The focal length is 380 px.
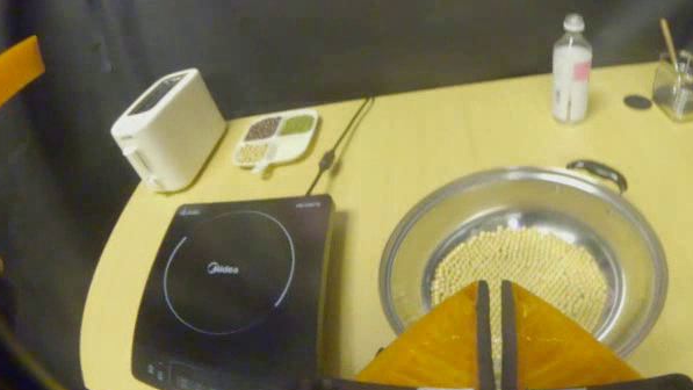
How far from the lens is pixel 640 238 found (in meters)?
0.27

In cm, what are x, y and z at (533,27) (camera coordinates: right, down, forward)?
(32.1, -34.3, 54.4)

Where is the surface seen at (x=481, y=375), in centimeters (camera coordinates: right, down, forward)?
(3.0, 5.7, 8.6)

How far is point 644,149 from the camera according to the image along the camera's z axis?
1.365 ft

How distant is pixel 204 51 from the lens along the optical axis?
694 millimetres

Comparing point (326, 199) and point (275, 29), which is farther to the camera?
point (275, 29)

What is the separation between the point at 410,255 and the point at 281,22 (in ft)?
1.72

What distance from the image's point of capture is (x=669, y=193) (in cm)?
35.3

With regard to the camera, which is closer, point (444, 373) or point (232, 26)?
point (444, 373)

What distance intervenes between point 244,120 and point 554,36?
675 mm

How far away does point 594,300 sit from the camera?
30.9 centimetres

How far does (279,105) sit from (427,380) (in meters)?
0.76

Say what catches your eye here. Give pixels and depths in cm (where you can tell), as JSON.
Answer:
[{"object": "steel pot", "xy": [522, 247], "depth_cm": 39.4}, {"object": "black induction cooktop", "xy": [230, 287], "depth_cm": 42.5}, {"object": "stick", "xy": [669, 41], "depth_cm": 39.2}, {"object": "black cable", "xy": [327, 161]}, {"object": "dark handle", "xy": [596, 170]}, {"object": "small bottle", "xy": [570, 72], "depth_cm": 43.9}]

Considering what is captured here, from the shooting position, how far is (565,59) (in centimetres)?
43.1

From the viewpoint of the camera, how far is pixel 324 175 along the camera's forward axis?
0.60 meters

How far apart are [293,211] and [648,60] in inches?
29.71

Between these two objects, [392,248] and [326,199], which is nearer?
[392,248]

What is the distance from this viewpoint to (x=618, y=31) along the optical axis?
0.50 meters
